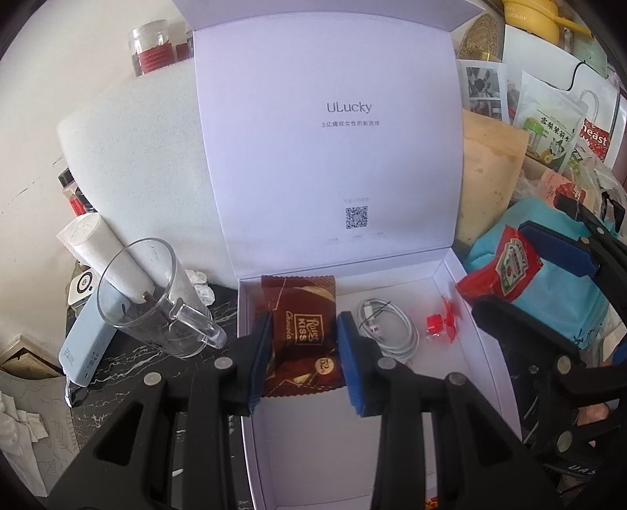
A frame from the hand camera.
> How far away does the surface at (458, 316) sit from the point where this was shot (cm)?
Approx. 21.5 cm.
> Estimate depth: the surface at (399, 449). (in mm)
Approx. 40 mm.
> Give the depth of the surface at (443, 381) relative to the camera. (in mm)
Approx. 64 mm.
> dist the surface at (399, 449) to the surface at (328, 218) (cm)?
Approx. 17.3 cm.
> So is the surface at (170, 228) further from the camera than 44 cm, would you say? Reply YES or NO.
NO.
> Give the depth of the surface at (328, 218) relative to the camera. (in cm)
Approx. 19.6 cm.
